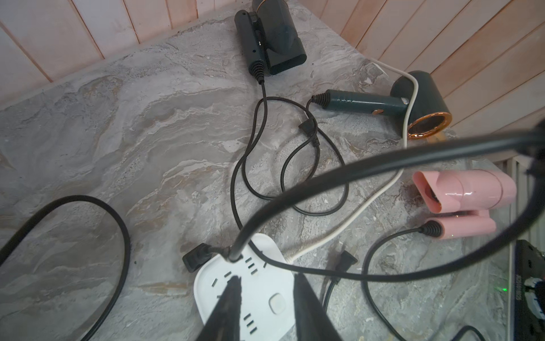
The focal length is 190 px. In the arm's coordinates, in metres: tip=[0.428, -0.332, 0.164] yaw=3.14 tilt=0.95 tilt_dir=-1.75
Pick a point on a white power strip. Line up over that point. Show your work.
White power strip: pixel (262, 298)
Where the gripper would land: (239, 278)
Offset right in the picture ≈ 0.022 m
Offset up in the picture ≈ -0.017 m
Picture right, in the arm's axes = (cos(yaw), sin(yaw)) = (cos(3.14), sin(3.14)) = (-1.000, 0.002)
Picture up, in the arm's axes = (-sin(yaw), cos(yaw)) = (-0.002, -1.000)
Move = offset right × picture right + offset up × picture up = 0.022 × (-1.000, 0.002) + (-0.017) × (-0.002, -1.000) = (-0.022, 0.017) m
Goal = tip + move = (0.428, -0.332) + (-0.022, 0.017) = (0.406, -0.315) m
Length of the move = √((-0.022)² + 0.017²) = 0.028 m
Lined up before the move (within 0.02 m)? 0.028 ≥ 0.02, so no
